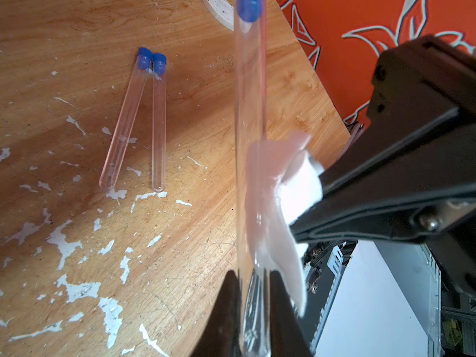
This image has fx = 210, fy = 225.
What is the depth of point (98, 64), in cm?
23.1
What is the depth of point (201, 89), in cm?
30.7
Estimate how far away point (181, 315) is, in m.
0.22
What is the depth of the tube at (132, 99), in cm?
23.3
